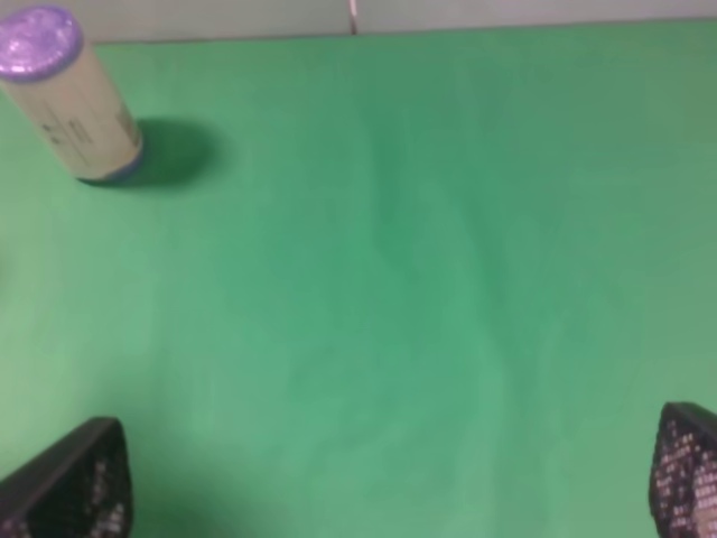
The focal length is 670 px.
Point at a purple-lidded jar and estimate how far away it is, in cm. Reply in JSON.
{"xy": [71, 95], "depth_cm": 42.7}
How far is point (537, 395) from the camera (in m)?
0.395
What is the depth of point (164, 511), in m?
0.382
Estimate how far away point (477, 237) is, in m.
0.452
